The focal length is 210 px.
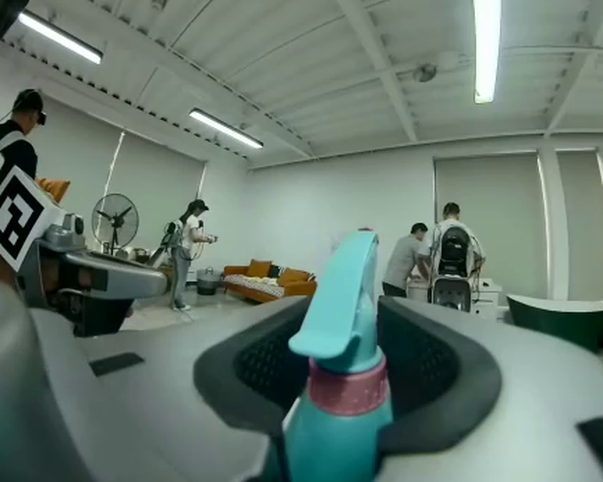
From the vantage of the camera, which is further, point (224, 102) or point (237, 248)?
point (237, 248)

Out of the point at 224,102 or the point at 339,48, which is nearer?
the point at 339,48

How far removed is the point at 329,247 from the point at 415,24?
3111mm

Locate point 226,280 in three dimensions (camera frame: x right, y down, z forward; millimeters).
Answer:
(-1361, 730, 3905)

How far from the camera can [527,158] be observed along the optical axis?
1.616 metres

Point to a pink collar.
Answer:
[348, 389]

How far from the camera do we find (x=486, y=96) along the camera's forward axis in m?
1.078

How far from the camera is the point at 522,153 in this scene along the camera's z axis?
1648 millimetres

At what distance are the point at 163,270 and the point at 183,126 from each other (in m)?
2.578

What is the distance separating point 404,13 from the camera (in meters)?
0.842

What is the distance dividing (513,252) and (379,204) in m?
2.004

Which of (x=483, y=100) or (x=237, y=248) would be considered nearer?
(x=483, y=100)

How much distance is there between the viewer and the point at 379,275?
2917 millimetres

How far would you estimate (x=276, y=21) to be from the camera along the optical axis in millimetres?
1187

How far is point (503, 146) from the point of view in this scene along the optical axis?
1.781m

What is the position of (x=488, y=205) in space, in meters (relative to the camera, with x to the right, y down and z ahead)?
(2.414, -0.369, 2.031)

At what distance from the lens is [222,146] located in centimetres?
426.5

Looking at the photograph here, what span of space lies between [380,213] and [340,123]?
4.857 feet
